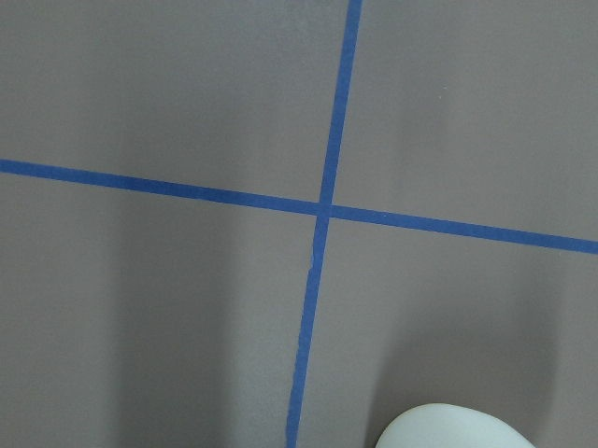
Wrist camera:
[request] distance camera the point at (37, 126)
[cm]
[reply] Approx. 32.3 centimeters.
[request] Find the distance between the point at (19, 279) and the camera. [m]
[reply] Approx. 0.331 meters.
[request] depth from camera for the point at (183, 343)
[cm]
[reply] Approx. 33.8 centimeters.
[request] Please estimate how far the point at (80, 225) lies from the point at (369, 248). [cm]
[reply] Approx. 22.2 centimeters.
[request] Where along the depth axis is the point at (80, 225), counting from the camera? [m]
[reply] Approx. 0.329 meters.
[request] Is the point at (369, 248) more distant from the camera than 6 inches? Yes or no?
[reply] Yes.
